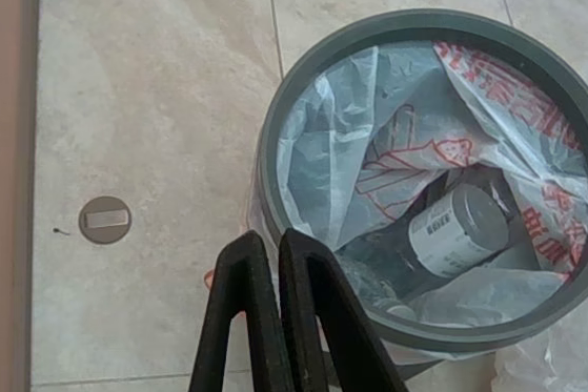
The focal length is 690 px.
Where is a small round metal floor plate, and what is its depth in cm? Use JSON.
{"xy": [105, 221], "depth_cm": 76.4}
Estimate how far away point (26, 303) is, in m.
0.70
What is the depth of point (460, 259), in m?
0.57
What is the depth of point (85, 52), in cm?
85.6
